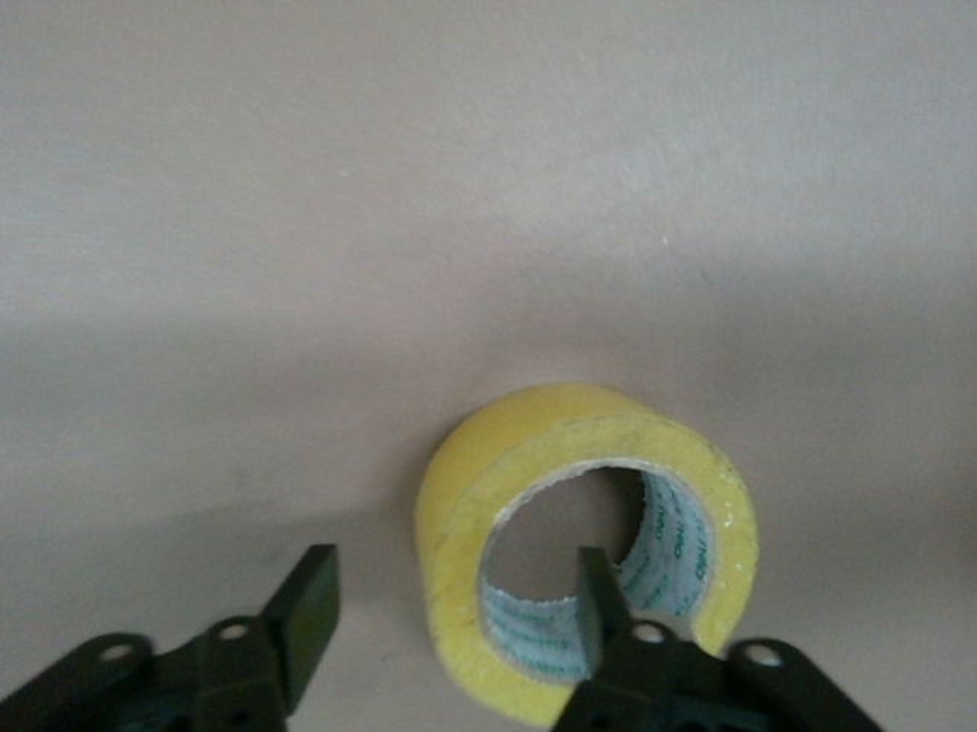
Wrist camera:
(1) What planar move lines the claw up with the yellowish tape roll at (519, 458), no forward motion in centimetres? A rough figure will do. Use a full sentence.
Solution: In its own frame, the gripper should go toward the yellowish tape roll at (519, 458) by 2 cm right and 4 cm up.
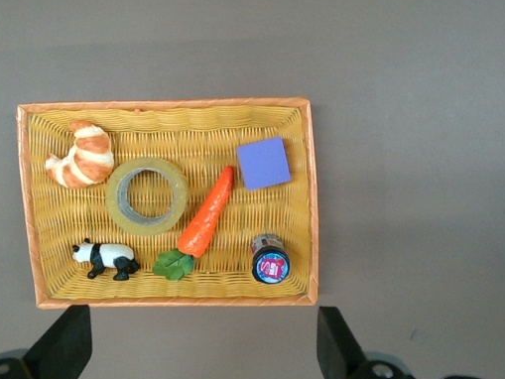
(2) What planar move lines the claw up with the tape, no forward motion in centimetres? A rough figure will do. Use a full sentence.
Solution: In its own frame, the gripper should go toward the tape by 15 cm left and 1 cm up.
